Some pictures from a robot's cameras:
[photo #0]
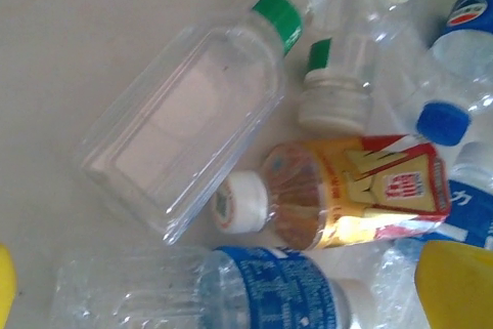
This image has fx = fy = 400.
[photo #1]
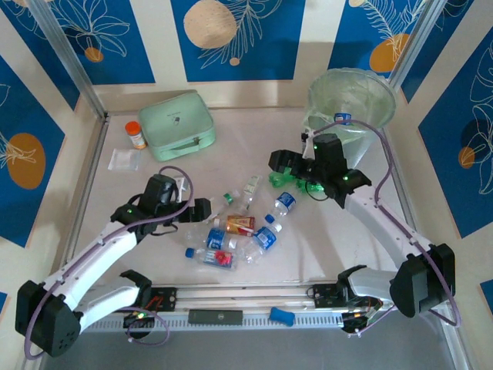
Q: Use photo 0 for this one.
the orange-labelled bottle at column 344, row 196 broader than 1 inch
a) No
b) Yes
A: b
